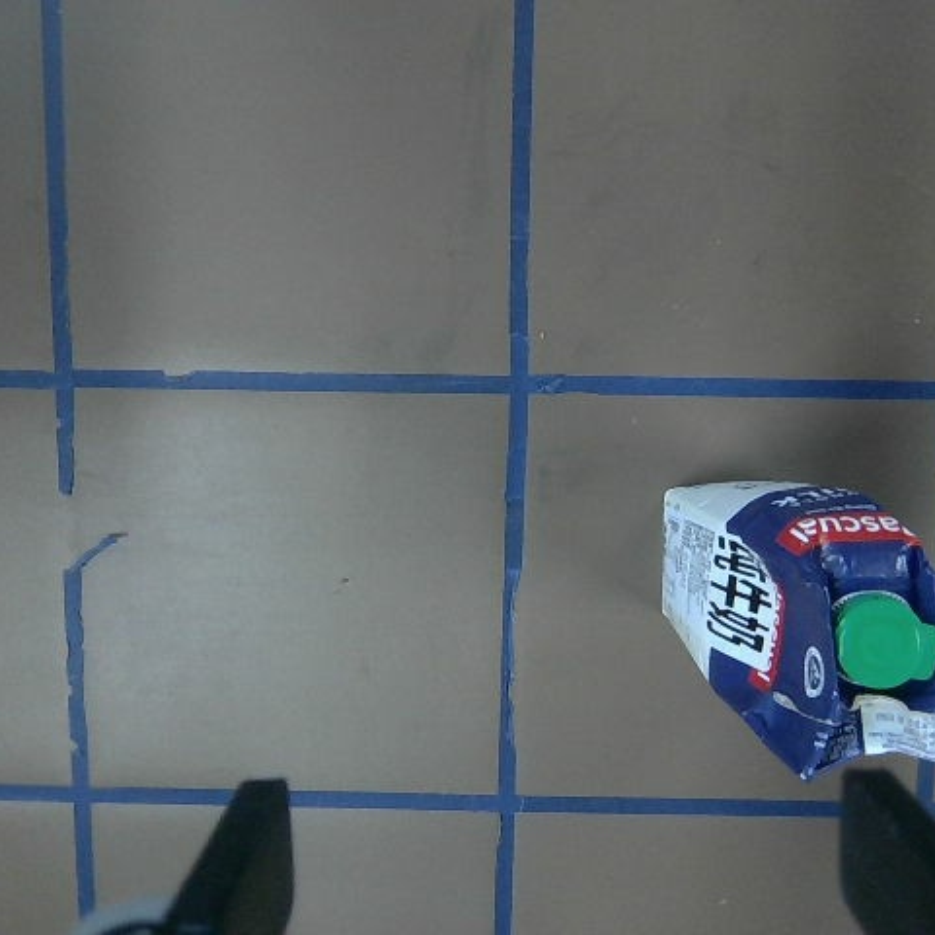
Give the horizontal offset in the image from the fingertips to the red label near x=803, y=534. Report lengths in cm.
Close to 10.1 cm right.
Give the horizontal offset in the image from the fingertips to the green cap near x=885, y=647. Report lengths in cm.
Close to 12.1 cm right.
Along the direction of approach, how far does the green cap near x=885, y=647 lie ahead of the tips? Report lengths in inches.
5.8 in or so.
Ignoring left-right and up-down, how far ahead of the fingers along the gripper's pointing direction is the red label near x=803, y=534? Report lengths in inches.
6.8 in forward.
